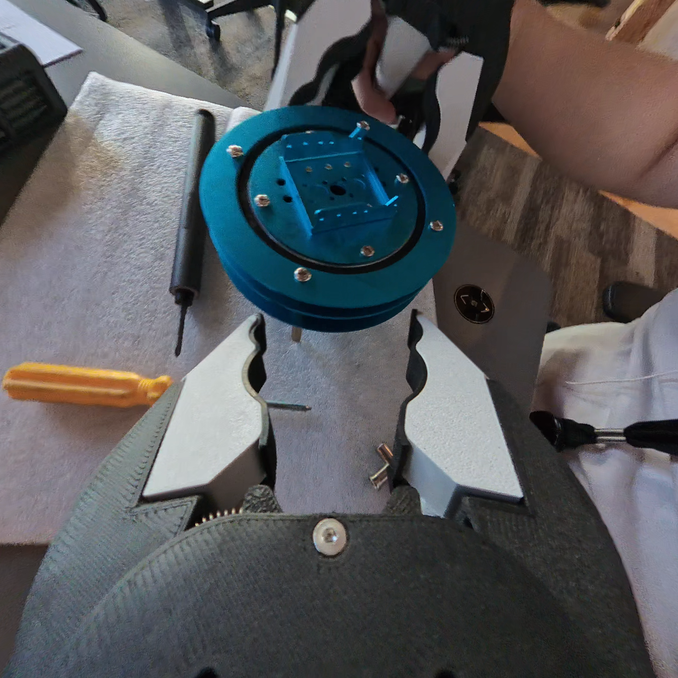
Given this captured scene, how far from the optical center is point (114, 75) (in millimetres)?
239

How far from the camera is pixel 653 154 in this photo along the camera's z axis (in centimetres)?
24.0

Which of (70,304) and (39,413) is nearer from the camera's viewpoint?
(39,413)

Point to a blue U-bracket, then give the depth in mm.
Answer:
[337, 194], 133 mm

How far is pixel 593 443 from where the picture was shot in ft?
0.61

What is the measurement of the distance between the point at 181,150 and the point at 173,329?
0.490 feet

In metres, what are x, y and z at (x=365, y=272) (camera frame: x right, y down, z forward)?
(0.011, -0.028, 0.118)

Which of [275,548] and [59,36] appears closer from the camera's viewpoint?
[275,548]

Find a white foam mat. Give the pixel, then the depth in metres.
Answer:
(91, 256), 0.177 metres

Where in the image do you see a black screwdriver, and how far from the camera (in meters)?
[189,205], 0.186 meters

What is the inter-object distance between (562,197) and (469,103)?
1820 mm

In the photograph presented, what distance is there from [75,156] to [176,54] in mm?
1669

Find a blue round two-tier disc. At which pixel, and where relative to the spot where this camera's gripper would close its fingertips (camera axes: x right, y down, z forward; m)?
[330, 279], offset (-0.003, -0.010, -0.039)

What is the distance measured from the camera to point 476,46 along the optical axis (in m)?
0.16

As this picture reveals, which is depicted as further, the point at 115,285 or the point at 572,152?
the point at 572,152

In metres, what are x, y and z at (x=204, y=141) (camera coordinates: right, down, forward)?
(-0.098, -0.144, 0.208)

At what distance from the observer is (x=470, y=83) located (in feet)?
0.53

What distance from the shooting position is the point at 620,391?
0.21m

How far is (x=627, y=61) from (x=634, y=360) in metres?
0.23

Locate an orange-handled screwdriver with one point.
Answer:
(81, 383)

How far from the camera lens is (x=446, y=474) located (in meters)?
0.06

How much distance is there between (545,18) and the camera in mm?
216

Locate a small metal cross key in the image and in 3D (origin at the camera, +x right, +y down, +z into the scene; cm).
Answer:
(379, 480), at (2.3, 7.9, 15.9)
